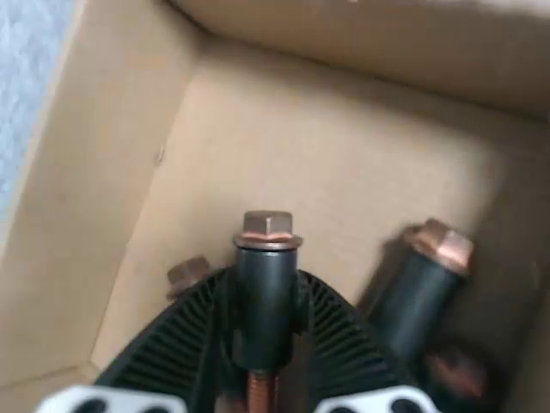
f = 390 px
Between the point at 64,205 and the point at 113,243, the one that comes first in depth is the point at 64,205.
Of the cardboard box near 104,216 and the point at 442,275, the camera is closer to the point at 442,275.
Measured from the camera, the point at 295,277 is 11.8 centimetres away.
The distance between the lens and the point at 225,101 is 15.9 centimetres.
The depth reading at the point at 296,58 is 14.7 centimetres.
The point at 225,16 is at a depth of 13.7 centimetres.
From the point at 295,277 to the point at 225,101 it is 8.2 centimetres.
